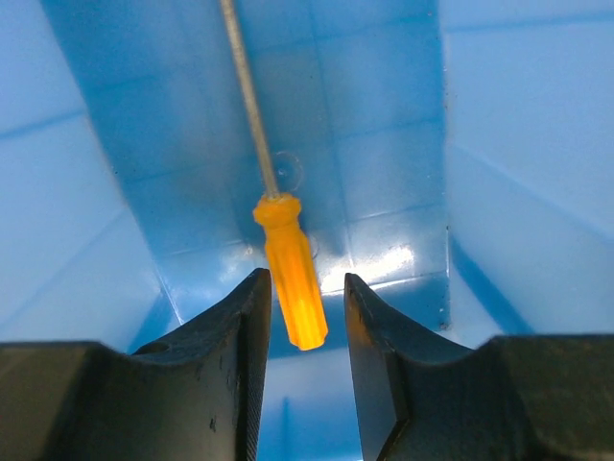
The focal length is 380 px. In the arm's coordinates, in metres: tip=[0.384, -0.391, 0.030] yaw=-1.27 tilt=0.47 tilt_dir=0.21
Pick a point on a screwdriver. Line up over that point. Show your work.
Screwdriver: at (291, 264)
Where the gripper would land: (306, 278)
Error right in the image: about -0.006 m
Error up in the image: about 0.008 m
Image right, in the arm's axes = (cos(yaw), sin(yaw)) = (cos(-1.27), sin(-1.27)) = (0.296, -0.955)
Image up, in the arm's axes = (-sin(yaw), cos(yaw)) = (0.955, 0.296)
Move = error right * image right + error up * image up = -0.006 * (0.296, -0.955) + 0.008 * (0.955, 0.296) = (0.006, 0.008) m
Target = tip + move = (0.384, -0.391) + (0.006, 0.008) = (0.390, -0.383) m
Length of the move = sqrt(0.006^2 + 0.008^2) = 0.010 m
Already lined up (within 0.02 m)? 0.010 < 0.02, so yes
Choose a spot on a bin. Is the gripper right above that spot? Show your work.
Bin: at (519, 115)
Where the gripper would land: (306, 278)
Error right in the image: about 0.053 m
Error up in the image: about 0.065 m
Image right, in the arm's axes = (cos(yaw), sin(yaw)) = (cos(-1.27), sin(-1.27)) = (0.296, -0.955)
Image up, in the arm's axes = (-sin(yaw), cos(yaw)) = (0.955, 0.296)
Move = error right * image right + error up * image up = 0.053 * (0.296, -0.955) + 0.065 * (0.955, 0.296) = (0.078, -0.031) m
Target = tip + move = (0.384, -0.391) + (0.078, -0.031) = (0.462, -0.422) m
Length of the move = sqrt(0.078^2 + (-0.031)^2) = 0.084 m
Lined up (within 0.02 m)? 0.084 >= 0.02, so no
